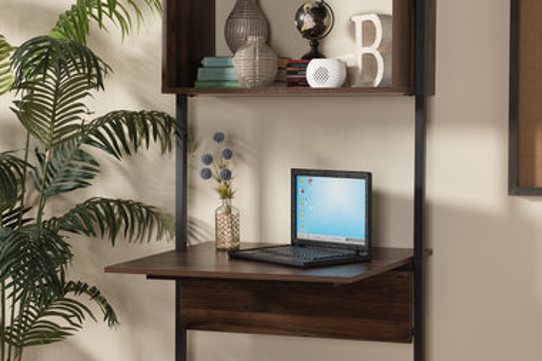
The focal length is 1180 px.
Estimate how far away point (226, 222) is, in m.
3.701
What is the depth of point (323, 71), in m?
3.508
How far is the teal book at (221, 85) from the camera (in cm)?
364.3
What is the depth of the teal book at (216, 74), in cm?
365.4
